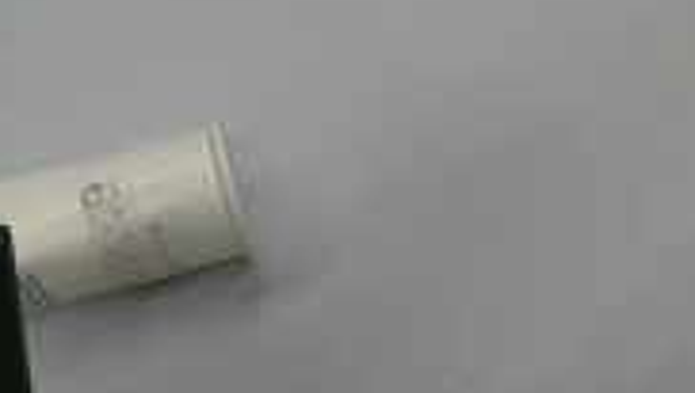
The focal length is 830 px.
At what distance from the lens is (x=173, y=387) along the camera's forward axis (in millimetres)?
147

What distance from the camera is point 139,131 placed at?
178mm

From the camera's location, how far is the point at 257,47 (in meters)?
0.188

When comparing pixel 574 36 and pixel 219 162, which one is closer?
pixel 219 162

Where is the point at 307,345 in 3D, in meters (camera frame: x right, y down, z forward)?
(-0.007, 0.027, 0.150)

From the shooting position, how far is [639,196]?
6.41 inches

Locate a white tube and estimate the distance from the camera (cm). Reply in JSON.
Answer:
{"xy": [120, 223], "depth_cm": 13.9}

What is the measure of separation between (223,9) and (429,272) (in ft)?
0.269

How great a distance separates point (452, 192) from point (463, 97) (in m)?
0.024

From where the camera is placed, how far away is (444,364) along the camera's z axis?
0.147 m

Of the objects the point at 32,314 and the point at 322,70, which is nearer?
the point at 32,314

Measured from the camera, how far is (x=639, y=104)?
6.88 inches

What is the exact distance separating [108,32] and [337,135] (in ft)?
0.200

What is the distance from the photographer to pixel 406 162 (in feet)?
0.558

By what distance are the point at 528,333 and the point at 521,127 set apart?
0.046 meters

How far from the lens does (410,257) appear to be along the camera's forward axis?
0.520 ft

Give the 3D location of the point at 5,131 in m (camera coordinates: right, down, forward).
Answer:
(-0.073, -0.014, 0.180)

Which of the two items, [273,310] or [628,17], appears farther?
[628,17]
